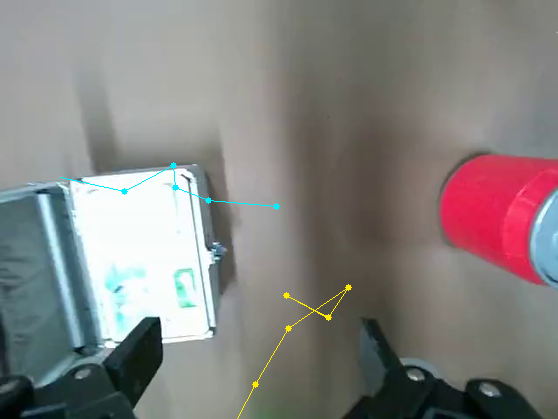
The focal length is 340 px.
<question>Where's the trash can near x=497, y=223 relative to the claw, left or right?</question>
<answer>right</answer>
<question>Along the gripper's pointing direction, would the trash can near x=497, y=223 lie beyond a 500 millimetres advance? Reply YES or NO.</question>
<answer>NO.</answer>
